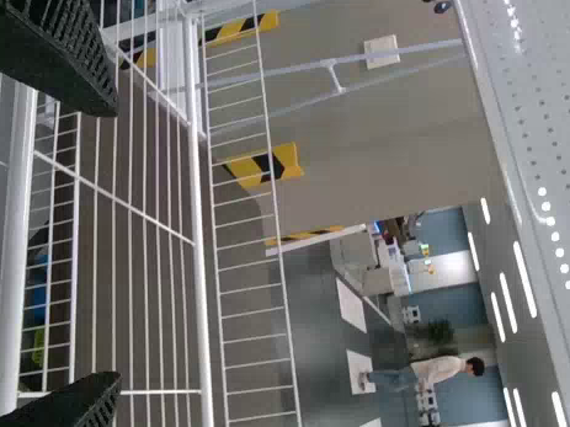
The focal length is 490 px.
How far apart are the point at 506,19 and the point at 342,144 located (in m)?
1.172

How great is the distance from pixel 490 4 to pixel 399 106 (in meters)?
1.150

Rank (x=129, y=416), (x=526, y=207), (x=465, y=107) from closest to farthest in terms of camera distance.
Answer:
(x=526, y=207) < (x=129, y=416) < (x=465, y=107)

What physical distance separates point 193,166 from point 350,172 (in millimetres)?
1303

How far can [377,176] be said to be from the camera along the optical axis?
191.3 centimetres

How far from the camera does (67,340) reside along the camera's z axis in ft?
1.943

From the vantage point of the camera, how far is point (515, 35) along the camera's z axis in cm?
53.3

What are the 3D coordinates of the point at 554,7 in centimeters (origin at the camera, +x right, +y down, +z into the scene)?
(29.9, -22.9, 53.0)

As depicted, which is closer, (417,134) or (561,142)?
(561,142)

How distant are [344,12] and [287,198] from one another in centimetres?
75.9

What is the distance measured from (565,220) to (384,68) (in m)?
1.417

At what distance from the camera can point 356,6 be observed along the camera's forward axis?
6.246 feet

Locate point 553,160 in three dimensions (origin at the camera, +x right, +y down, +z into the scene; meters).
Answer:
(0.271, -0.054, 0.475)

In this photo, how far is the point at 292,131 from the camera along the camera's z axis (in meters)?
1.801

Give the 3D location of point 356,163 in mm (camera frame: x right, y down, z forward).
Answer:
(265, -185, 1792)

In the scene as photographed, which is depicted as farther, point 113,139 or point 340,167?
point 340,167

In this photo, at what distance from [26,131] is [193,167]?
265 mm

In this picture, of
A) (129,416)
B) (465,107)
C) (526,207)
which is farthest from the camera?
(465,107)

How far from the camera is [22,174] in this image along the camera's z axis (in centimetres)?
33.1

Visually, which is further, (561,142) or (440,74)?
(440,74)

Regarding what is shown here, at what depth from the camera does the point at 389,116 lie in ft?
5.529

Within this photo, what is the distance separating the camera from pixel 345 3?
6.332ft

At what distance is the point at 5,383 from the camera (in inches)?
11.29
